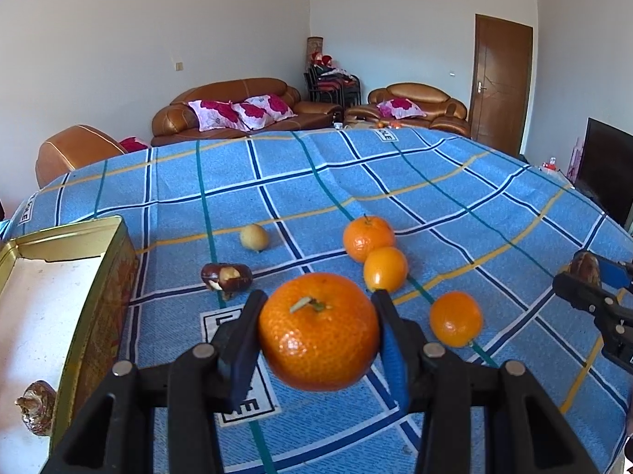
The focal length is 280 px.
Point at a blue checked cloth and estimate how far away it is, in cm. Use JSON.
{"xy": [419, 169], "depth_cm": 42.0}
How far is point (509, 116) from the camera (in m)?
3.240
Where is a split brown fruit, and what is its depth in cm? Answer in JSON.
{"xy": [227, 277], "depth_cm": 20.1}
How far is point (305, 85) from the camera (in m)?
3.981
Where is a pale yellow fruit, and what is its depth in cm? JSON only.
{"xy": [254, 237], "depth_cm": 26.5}
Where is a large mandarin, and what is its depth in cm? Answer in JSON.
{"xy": [320, 330], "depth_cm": 8.5}
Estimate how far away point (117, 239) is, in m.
0.204
